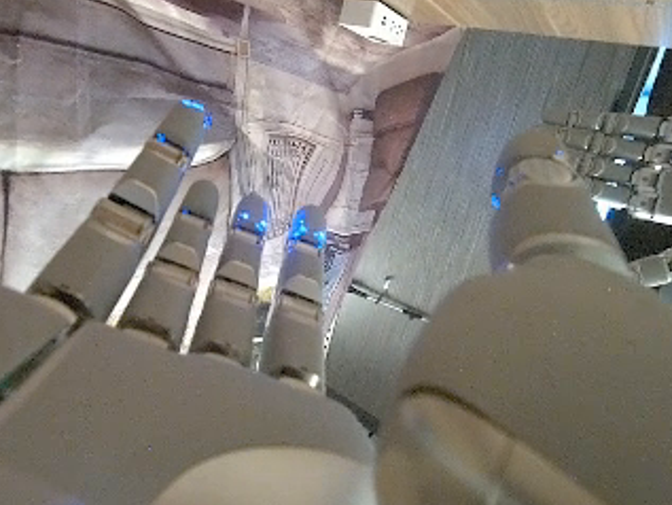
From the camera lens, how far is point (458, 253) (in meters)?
2.11

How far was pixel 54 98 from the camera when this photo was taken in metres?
0.44

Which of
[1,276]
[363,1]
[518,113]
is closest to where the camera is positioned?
[1,276]

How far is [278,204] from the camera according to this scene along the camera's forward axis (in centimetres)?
88.6

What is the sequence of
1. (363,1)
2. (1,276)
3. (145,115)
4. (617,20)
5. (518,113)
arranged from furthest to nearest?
1. (518,113)
2. (363,1)
3. (617,20)
4. (145,115)
5. (1,276)

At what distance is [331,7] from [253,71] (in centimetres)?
20.0

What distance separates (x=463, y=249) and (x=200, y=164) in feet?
5.31

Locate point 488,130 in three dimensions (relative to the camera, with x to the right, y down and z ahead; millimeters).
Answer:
(577, -443, 1968)

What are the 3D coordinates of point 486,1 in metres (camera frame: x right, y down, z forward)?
(0.208, -0.332, 0.714)

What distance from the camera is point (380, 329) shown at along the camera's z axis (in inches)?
90.51

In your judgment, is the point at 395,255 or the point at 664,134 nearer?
the point at 664,134

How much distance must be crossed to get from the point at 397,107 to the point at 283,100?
35.4cm

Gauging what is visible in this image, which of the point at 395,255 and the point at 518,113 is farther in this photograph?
the point at 395,255

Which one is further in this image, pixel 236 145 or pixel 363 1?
pixel 363 1

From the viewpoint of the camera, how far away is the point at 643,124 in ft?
1.53

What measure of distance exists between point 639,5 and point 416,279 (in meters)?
1.62

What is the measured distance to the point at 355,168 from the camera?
105.9 cm

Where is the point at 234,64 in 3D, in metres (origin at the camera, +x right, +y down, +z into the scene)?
(-0.161, -0.270, 0.716)

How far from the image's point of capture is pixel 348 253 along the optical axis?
1.15 metres

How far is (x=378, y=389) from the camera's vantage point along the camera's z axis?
2368 mm

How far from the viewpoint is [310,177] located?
947 millimetres

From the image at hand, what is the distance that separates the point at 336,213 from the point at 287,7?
0.42m

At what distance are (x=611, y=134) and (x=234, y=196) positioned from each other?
489mm
